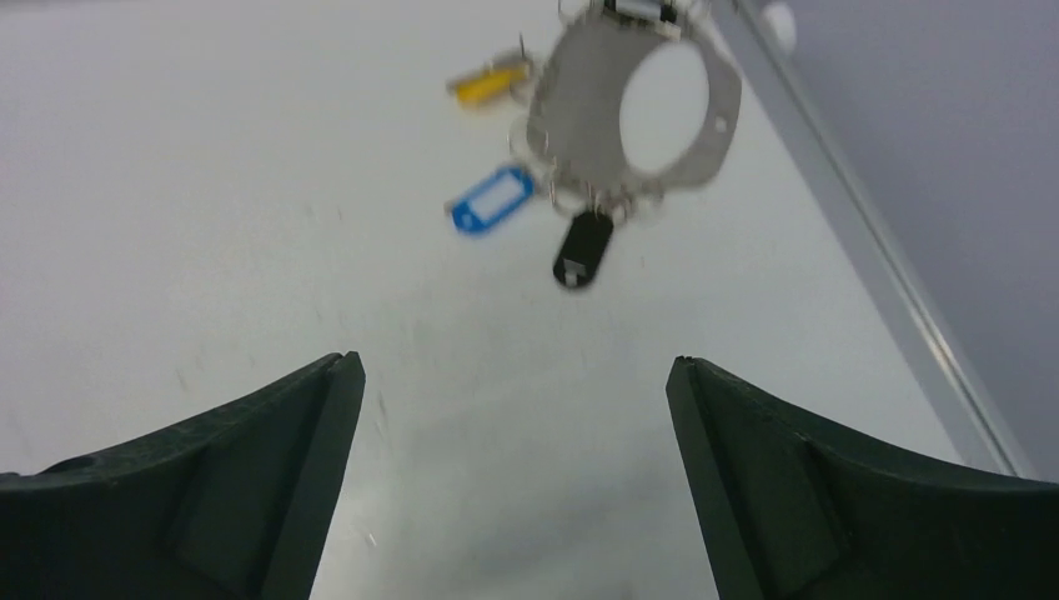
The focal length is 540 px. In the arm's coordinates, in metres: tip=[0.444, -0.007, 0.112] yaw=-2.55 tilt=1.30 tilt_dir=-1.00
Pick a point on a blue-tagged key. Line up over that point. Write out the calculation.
Blue-tagged key: at (495, 199)
Where the gripper would land: (498, 434)
Offset right in the picture ~ -0.005 m
Offset up in the picture ~ 0.122 m
Picture right, in the arm's axes = (cos(yaw), sin(yaw)) = (cos(-2.55), sin(-2.55)) = (-0.830, -0.558)
Picture up, in the arm's axes = (-sin(yaw), cos(yaw)) = (0.558, -0.830)
Move = offset right * picture right + offset up * picture up = -0.005 * (-0.830, -0.558) + 0.122 * (0.558, -0.830) = (0.072, -0.098) m
New position = tip + move = (0.444, -0.007) + (0.072, -0.098) = (0.516, -0.105) m
Distance to move = sqrt(0.072**2 + (-0.098)**2) = 0.122 m
Already lined up (within 0.02 m)? 0.122 >= 0.02, so no
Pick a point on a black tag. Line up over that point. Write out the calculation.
Black tag: at (578, 259)
Where the gripper would land: (498, 434)
Offset right in the picture ~ 0.039 m
Offset up in the picture ~ 0.088 m
Picture right, in the arm's axes = (cos(yaw), sin(yaw)) = (cos(-2.55), sin(-2.55)) = (-0.830, -0.558)
Picture up, in the arm's axes = (-sin(yaw), cos(yaw)) = (0.558, -0.830)
Move = offset right * picture right + offset up * picture up = 0.039 * (-0.830, -0.558) + 0.088 * (0.558, -0.830) = (0.017, -0.095) m
New position = tip + move = (0.444, -0.007) + (0.017, -0.095) = (0.461, -0.102) m
Distance to move = sqrt(0.017**2 + (-0.095)**2) = 0.097 m
Already lined up (within 0.02 m)? 0.097 >= 0.02, so no
